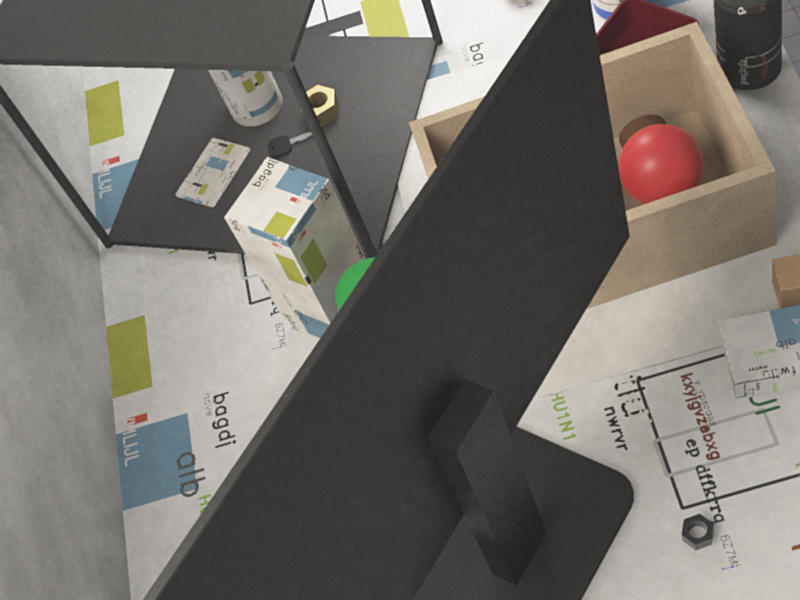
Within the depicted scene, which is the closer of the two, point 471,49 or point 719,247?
point 719,247

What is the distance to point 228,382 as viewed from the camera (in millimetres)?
1404

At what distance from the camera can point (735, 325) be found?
1269 mm

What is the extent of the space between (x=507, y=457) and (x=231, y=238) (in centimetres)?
53.0

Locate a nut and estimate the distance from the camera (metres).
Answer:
[326,109], 1.533 metres

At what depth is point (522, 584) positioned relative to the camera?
120.6cm

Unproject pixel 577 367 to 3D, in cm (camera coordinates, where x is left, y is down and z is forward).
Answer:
(-17.0, 6.5, 131.6)

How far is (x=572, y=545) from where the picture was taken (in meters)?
1.214

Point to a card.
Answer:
(213, 172)

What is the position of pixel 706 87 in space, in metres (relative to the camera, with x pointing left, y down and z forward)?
(-0.302, -0.209, 1.352)

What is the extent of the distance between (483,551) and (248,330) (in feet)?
1.289

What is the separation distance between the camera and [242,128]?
1.575m

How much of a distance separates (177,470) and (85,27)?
17.21 inches

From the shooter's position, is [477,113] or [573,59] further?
[573,59]

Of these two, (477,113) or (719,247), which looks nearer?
(477,113)

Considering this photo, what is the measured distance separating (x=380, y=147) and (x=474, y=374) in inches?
21.06

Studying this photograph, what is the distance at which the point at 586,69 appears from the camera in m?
1.011

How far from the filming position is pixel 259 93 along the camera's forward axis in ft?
5.039

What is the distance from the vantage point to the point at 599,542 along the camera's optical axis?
1.210 meters
